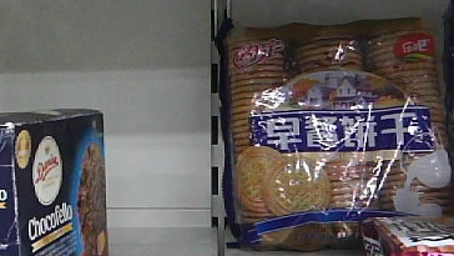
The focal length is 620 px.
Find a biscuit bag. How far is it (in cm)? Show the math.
Location: (336, 137)
Endpoints: (224, 140), (444, 130)
Span in the image = sqrt((444 - 224)**2 + (140 - 130)**2) = 220 px
Physical span ~ 17.2 cm
Distance = focal length * physical span / span in the image = 620 * 17.2 / 220 = 48.5 cm
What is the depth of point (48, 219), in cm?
34.4
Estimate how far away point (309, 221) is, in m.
0.481
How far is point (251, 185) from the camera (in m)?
0.496
